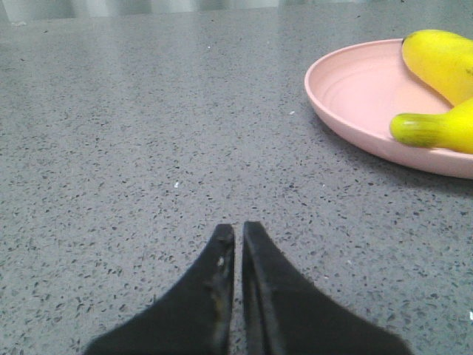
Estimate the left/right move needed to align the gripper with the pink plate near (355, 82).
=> 10.5 centimeters to the right.
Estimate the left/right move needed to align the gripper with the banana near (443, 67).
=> 15.1 centimeters to the right.
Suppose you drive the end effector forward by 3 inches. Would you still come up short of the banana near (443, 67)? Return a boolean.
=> True
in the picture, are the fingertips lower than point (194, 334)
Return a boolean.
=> False.
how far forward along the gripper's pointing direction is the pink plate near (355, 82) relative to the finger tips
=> Approx. 21.9 centimeters.
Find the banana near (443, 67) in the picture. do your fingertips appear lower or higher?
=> Lower.
